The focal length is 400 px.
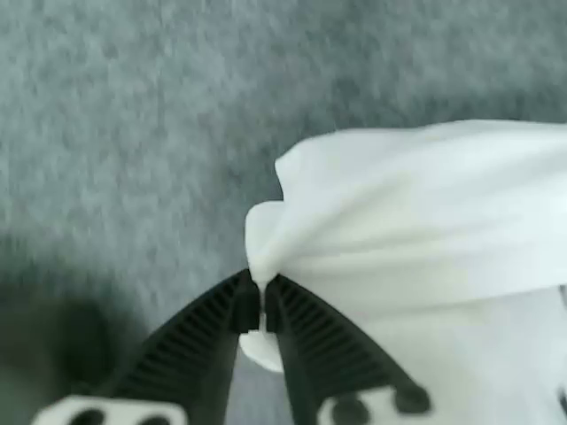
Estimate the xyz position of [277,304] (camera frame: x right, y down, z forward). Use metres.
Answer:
(-0.001, 0.026, 0.115)

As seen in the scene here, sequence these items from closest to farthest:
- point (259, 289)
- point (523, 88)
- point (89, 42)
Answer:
point (259, 289) → point (523, 88) → point (89, 42)

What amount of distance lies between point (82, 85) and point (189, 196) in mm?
67

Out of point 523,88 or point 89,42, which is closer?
point 523,88

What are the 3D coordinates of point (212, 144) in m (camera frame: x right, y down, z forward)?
(-0.029, -0.028, 0.166)

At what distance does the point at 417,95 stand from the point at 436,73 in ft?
0.04

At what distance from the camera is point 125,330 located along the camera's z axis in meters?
0.17

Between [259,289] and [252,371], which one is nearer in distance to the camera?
[259,289]

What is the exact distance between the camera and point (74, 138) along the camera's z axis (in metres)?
0.17

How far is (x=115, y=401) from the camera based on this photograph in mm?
75

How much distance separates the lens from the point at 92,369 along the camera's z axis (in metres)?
0.15

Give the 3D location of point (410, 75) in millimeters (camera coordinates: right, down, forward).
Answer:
(50, -54, 157)

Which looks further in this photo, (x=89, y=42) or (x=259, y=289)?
(x=89, y=42)

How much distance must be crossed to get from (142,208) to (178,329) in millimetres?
84

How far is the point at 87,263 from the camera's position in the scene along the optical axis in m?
0.17

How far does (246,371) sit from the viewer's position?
0.16 meters

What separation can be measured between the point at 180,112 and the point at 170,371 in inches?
4.44

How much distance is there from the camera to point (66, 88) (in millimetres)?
174

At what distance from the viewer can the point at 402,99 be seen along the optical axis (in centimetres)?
15.7

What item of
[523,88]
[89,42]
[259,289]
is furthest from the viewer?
[89,42]

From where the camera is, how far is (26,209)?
0.18m

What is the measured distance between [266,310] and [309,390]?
0.134 feet
